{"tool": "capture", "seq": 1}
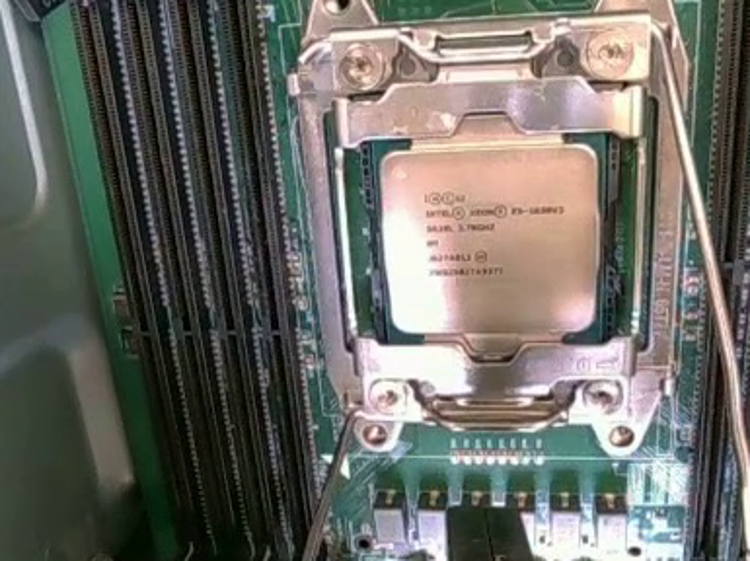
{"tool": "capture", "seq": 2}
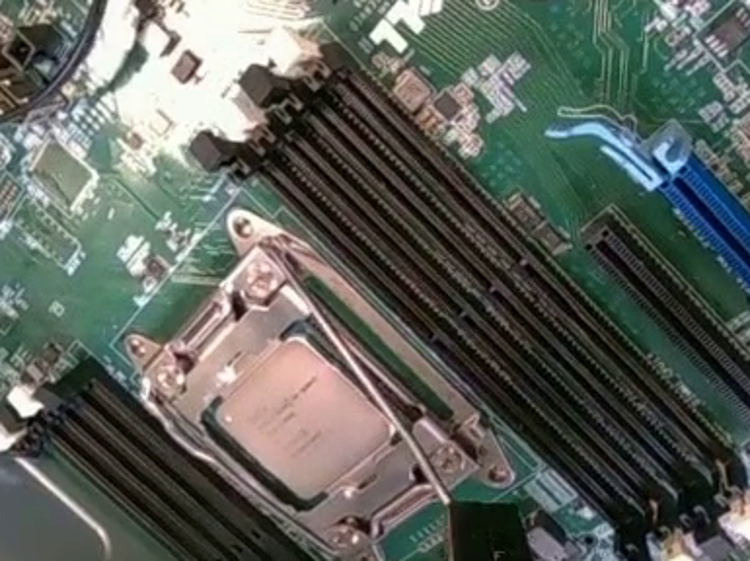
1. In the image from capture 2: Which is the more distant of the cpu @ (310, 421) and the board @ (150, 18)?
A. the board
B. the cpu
B
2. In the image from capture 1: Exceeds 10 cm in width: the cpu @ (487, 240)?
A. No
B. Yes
A
